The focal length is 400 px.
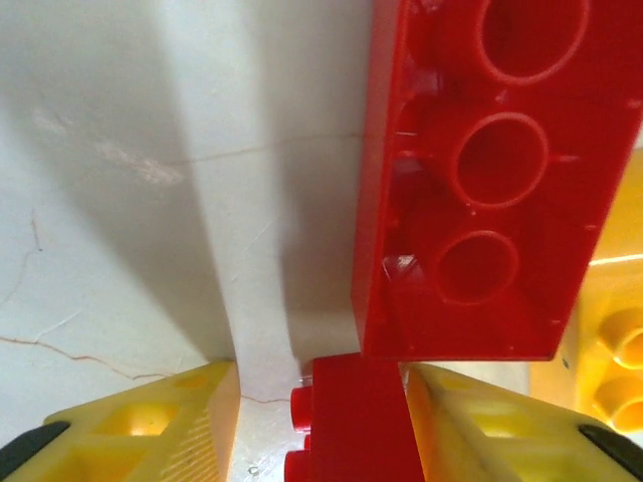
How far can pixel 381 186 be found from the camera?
0.051m

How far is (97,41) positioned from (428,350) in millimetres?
72

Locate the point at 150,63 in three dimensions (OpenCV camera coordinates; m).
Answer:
(-0.028, -0.029, 0.064)

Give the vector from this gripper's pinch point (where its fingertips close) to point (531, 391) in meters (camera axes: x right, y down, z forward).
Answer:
(0.050, 0.003, 0.001)

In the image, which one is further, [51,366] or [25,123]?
[51,366]

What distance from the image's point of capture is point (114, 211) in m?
0.075

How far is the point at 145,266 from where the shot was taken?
80mm

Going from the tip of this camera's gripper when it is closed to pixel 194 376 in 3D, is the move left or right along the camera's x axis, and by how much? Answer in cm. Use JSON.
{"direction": "left", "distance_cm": 2.8}

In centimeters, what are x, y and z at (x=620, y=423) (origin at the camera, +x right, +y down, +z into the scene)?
(5.6, 3.4, 7.2)

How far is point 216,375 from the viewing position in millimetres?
82

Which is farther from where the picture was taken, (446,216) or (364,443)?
(364,443)

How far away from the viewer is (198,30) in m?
0.062

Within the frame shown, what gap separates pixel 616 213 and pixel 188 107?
7.4 centimetres

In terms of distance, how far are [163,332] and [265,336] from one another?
0.075 feet

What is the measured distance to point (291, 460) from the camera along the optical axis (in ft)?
0.299

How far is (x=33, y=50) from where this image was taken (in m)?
0.063

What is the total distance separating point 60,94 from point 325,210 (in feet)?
0.162

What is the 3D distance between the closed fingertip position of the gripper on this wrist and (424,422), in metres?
0.024

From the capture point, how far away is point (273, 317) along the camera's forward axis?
87 millimetres

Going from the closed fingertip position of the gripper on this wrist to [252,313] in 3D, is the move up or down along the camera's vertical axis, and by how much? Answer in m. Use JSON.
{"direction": "up", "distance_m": 0.018}

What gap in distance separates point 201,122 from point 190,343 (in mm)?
50

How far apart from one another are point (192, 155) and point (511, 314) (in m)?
0.061

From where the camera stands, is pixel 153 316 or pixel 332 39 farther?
pixel 153 316

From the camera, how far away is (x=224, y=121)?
68 millimetres

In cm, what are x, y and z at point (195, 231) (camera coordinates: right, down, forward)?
(-2.4, -0.2, 7.7)
